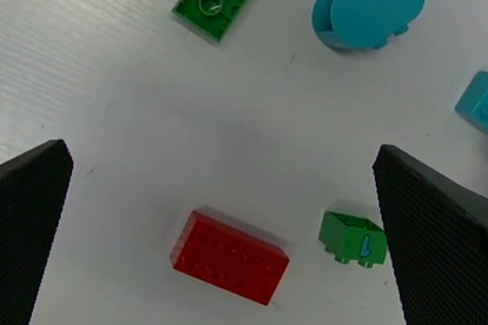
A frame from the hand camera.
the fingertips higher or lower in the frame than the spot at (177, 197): Higher.
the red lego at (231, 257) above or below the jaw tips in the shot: Below.
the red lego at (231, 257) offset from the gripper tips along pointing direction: 4 centimeters.
